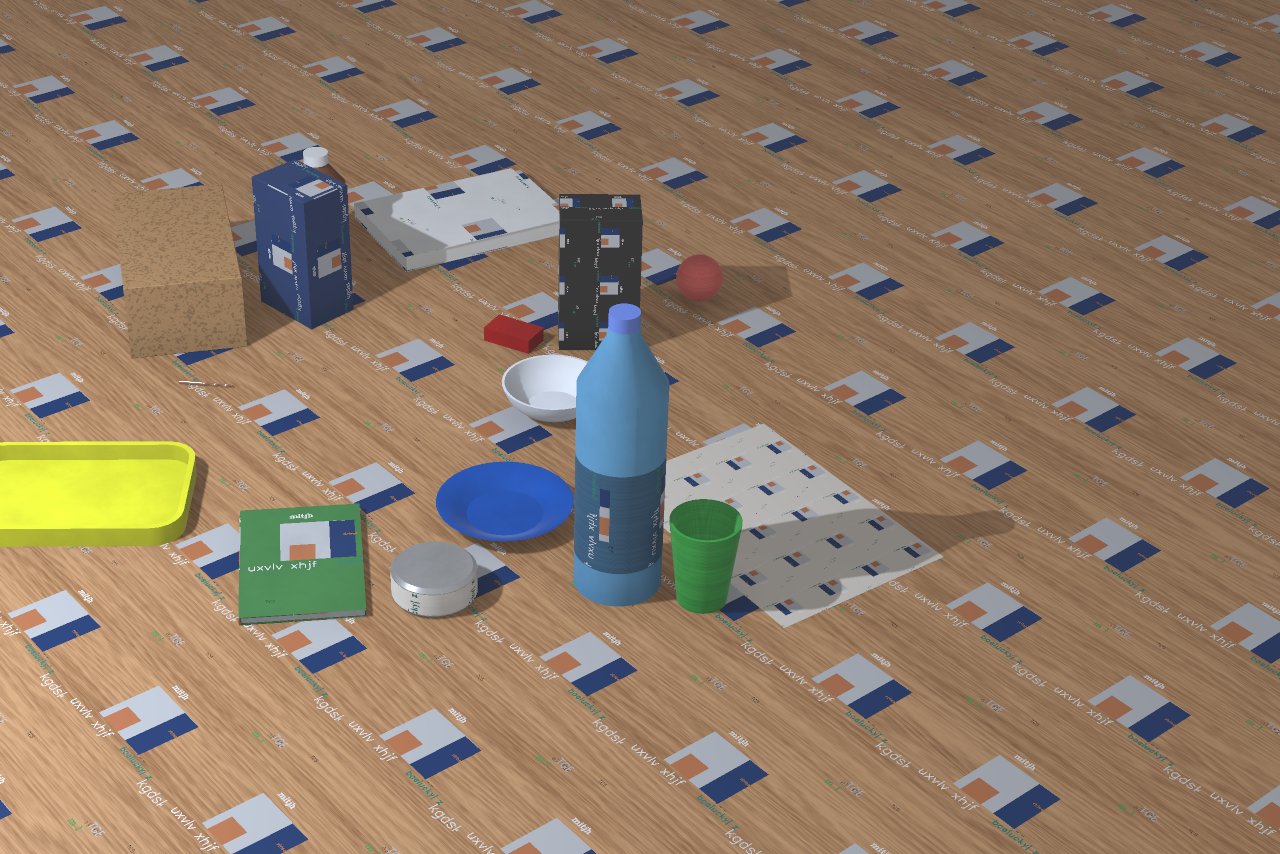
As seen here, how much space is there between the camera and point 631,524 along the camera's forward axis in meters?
2.11

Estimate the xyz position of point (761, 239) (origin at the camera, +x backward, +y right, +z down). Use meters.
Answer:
(-2.802, 0.155, -0.240)

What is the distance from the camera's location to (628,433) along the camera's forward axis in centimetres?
204.7

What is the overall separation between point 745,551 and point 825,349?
16.44 inches

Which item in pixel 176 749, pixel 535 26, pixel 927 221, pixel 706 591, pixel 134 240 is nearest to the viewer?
pixel 176 749

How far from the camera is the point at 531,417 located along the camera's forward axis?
2.42 metres

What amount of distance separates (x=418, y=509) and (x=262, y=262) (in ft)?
1.55

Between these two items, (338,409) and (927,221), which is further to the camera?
(927,221)

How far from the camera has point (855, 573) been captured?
221.5 centimetres

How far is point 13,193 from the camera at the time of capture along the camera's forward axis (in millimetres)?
2848

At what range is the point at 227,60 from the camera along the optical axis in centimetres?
321.5

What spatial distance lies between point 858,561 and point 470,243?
0.76 meters

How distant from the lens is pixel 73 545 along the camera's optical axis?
7.269 ft

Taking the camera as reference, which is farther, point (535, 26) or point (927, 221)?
point (535, 26)

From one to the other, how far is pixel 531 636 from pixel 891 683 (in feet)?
1.14

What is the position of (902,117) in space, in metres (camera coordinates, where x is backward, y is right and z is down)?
(-3.118, 0.374, -0.441)

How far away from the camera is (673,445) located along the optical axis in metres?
2.40
